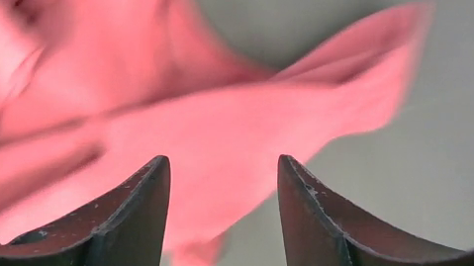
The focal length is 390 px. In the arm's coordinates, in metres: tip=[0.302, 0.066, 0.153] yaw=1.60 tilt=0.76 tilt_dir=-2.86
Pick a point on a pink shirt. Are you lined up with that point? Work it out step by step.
Pink shirt: pixel (115, 116)
Spot straight below the gripper: (265, 112)
Gap right in the image: about -0.108 m
Gap up in the image: about -0.005 m
Image right, in the arm's axes = (cos(yaw), sin(yaw)) = (cos(1.60), sin(1.60)) = (-0.029, 1.000)
Image up, in the arm's axes = (-sin(yaw), cos(yaw)) = (-1.000, -0.029)
Move = gap right * image right + gap up * image up = -0.108 * (-0.029, 1.000) + (-0.005) * (-1.000, -0.029) = (0.008, -0.108) m
Goal = tip + move = (0.302, 0.066) + (0.008, -0.108) = (0.310, -0.042) m
Length of the move = sqrt(0.008^2 + (-0.108)^2) = 0.108 m
Lined up (within 0.02 m)? 0.108 >= 0.02, so no
